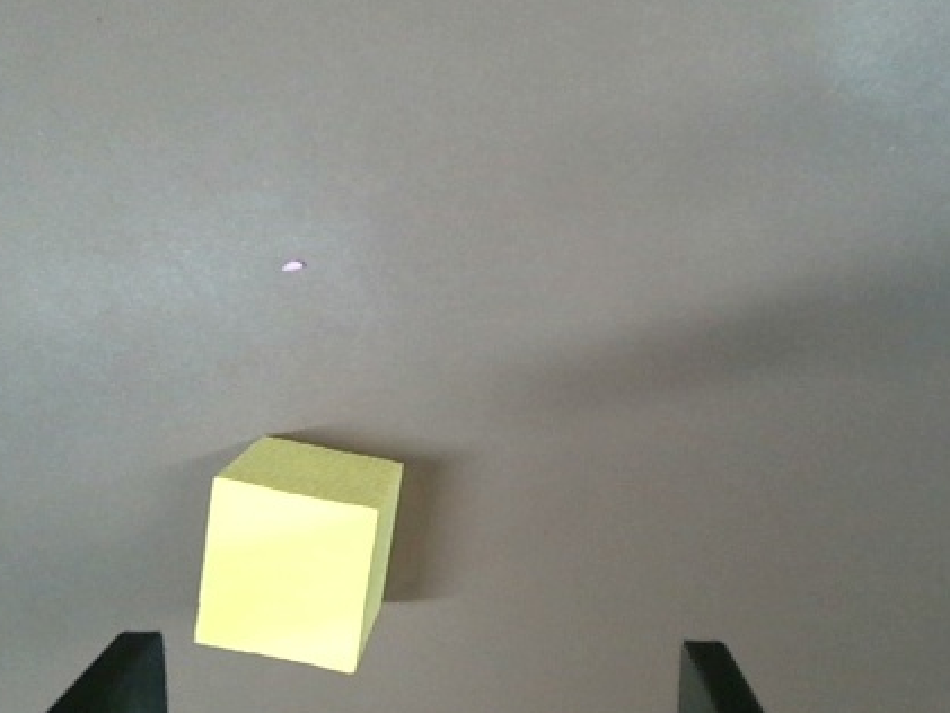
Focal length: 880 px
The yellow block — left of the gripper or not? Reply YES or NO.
YES.
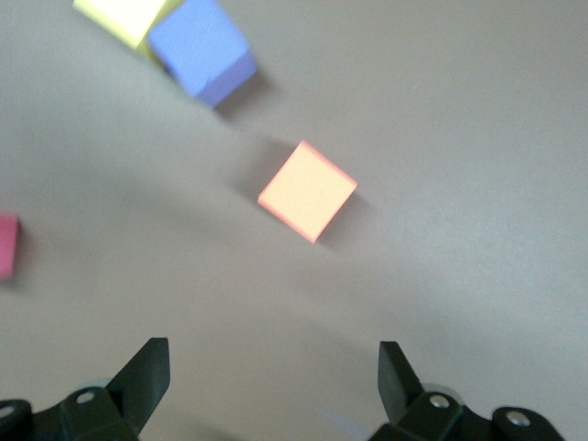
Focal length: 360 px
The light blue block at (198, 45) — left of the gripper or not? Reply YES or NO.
YES.
